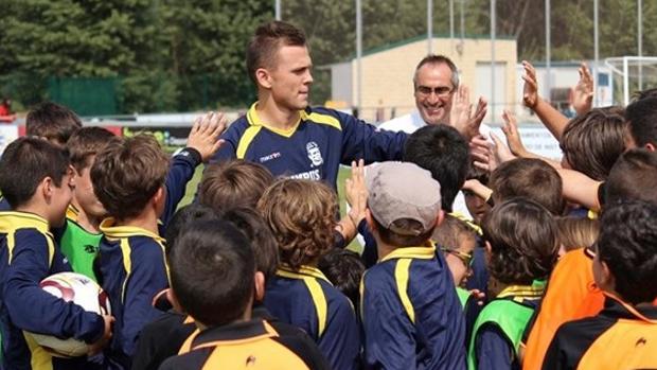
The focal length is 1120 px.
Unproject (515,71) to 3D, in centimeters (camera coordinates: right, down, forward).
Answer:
(642, -389, 3859)

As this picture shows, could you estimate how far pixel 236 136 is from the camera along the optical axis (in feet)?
20.6

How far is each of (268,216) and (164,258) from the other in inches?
21.9

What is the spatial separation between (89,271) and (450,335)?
204 cm

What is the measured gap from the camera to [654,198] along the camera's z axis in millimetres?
4449

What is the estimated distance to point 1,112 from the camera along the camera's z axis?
4500 centimetres

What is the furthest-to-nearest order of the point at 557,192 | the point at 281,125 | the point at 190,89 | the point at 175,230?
1. the point at 190,89
2. the point at 281,125
3. the point at 557,192
4. the point at 175,230

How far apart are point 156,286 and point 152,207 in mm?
422

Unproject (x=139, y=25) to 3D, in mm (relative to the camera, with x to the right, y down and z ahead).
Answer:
(-10563, -8877, 62750)

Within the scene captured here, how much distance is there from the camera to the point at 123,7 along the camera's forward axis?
203ft

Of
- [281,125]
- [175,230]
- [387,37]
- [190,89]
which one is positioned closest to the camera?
[175,230]

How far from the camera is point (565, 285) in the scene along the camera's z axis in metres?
4.25

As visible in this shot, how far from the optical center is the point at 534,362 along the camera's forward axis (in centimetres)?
421

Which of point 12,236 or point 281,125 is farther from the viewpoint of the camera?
point 281,125

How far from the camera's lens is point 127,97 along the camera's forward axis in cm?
5731

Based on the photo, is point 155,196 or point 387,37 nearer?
point 155,196

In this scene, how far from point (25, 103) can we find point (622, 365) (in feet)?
175

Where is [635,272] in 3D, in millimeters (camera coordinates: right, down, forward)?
(1062, 305, 3891)

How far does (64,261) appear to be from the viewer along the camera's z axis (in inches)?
201

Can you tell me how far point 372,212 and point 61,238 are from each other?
187cm

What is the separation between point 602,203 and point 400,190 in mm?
1125

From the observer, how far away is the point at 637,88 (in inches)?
1342

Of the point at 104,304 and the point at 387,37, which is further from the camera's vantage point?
the point at 387,37
